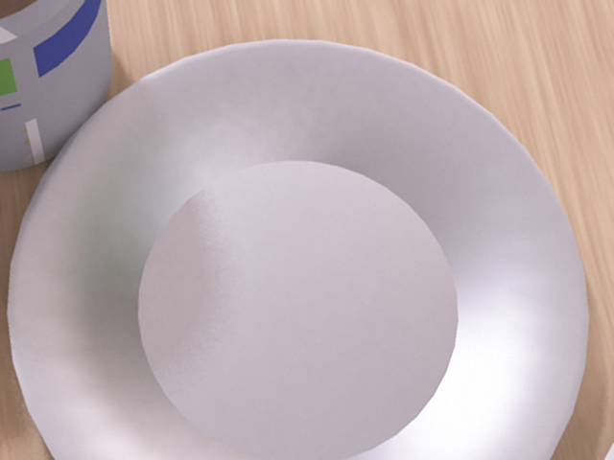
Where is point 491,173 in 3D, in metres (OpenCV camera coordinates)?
(0.062, -0.019, 0.462)

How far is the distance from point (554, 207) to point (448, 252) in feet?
0.13

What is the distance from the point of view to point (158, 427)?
42.5 cm

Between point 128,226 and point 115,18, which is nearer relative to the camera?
point 128,226

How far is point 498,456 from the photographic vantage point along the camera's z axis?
42.4 cm

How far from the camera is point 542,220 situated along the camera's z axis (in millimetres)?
454

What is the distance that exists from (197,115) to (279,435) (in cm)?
11.2

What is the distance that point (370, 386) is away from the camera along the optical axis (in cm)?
44.0

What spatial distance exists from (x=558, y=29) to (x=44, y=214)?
0.656ft

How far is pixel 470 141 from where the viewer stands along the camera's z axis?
1.525ft

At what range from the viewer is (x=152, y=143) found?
45.8 cm

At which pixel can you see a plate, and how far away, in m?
(296, 270), 0.453 m

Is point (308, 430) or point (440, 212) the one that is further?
point (440, 212)

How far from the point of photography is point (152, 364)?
0.44m

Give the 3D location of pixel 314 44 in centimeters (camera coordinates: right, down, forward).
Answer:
(0.2, -6.4, 47.1)

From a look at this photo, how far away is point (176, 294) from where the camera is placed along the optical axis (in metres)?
0.45

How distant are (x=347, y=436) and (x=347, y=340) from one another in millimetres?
32
